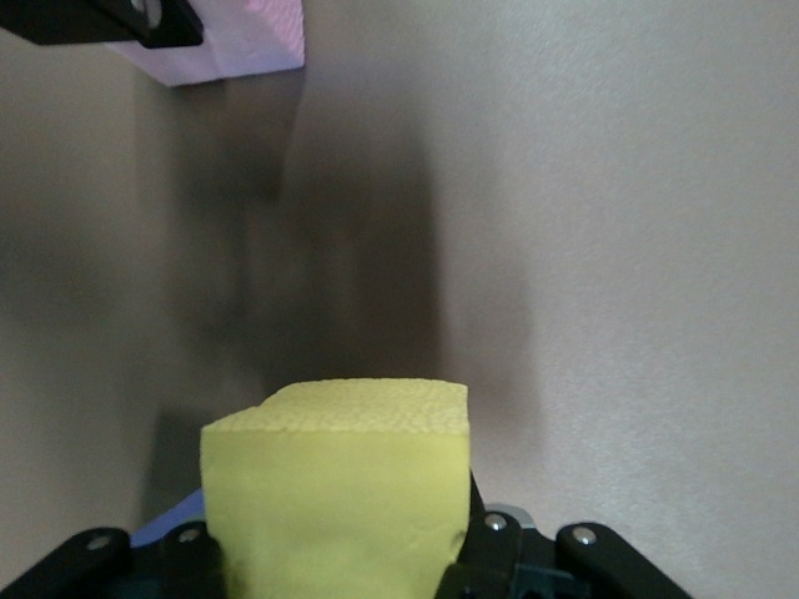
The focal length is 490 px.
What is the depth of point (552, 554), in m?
0.11
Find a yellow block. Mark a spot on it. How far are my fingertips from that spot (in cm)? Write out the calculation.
Where the fingertips would meet: at (370, 477), depth: about 16.4 cm
Yellow block: at (337, 481), depth: about 9.5 cm
Ahead = object depth - fingertip depth = 9.5 - 16.4 = -6.9 cm
Right of the fingertips: about -0.2 cm
Down from the fingertips: about -2.4 cm
Distance = sqrt(ahead^2 + right^2 + down^2) = sqrt((-6.9)^2 + (-0.2)^2 + (-2.4)^2) = 7.3 cm
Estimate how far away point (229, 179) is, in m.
0.20
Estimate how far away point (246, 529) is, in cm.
9.9
